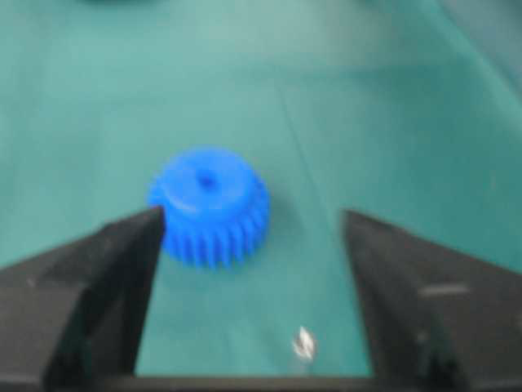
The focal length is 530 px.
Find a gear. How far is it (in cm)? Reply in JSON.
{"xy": [210, 207], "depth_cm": 32.4}
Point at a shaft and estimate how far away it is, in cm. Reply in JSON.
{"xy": [303, 344], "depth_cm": 27.6}
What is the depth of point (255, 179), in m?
0.356
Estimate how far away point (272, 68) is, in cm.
50.2
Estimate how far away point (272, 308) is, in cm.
32.5
